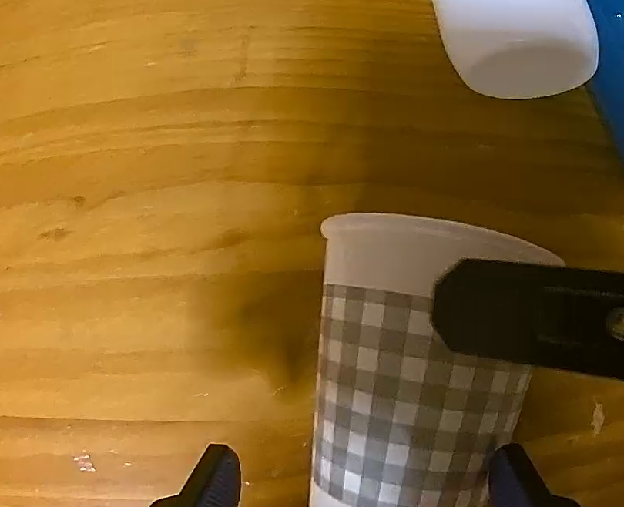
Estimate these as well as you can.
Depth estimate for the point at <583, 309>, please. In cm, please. 7.1 cm.
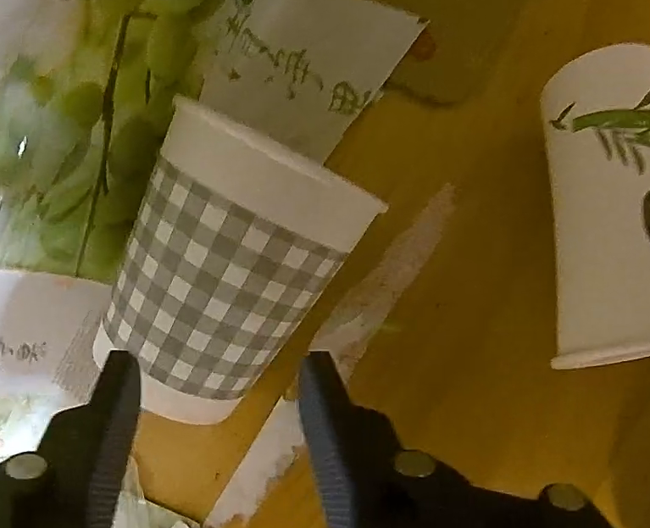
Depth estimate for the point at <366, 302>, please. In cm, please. 18.6 cm.
